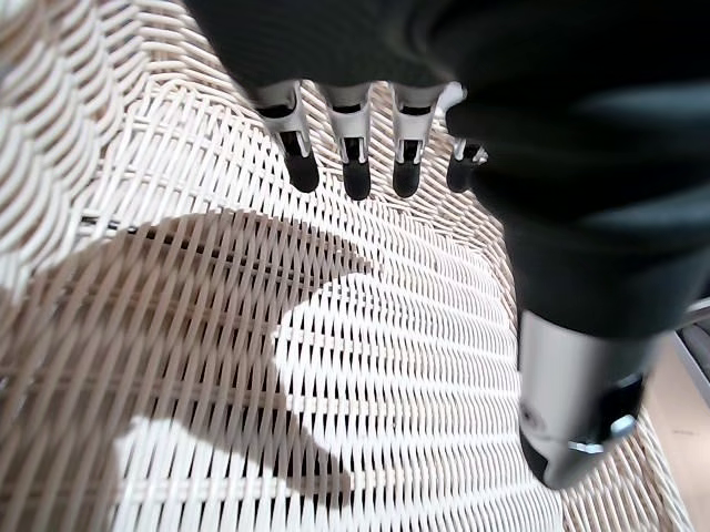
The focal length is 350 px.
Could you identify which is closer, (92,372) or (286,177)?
(92,372)

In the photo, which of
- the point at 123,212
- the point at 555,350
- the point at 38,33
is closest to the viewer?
the point at 555,350

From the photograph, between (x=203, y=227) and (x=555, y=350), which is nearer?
(x=555, y=350)

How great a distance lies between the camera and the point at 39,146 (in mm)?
117

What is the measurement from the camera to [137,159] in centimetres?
16.5

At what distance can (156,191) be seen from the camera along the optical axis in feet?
0.538

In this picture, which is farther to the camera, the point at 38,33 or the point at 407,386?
the point at 407,386

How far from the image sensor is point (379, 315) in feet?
0.701

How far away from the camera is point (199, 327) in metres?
0.147

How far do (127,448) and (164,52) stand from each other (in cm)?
18.0

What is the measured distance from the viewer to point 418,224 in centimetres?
28.0

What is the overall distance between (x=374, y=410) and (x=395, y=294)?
3.08 inches

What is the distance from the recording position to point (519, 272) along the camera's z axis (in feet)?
0.207

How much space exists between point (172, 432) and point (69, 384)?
0.036 m

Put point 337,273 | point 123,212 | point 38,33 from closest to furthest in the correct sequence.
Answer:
point 38,33, point 123,212, point 337,273

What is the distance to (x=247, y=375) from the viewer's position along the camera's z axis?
0.150m

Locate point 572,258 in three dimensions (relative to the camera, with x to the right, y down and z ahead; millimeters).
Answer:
(32, -4, 54)

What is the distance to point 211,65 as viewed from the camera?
0.183 metres

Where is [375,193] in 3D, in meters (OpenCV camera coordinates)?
(0.010, -0.072, 0.271)

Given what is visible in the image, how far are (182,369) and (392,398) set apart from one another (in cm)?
10.7

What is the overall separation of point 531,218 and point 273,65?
0.196ft

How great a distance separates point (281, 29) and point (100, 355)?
0.121 m

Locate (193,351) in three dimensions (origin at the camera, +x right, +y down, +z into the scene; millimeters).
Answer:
(-68, 27, 141)
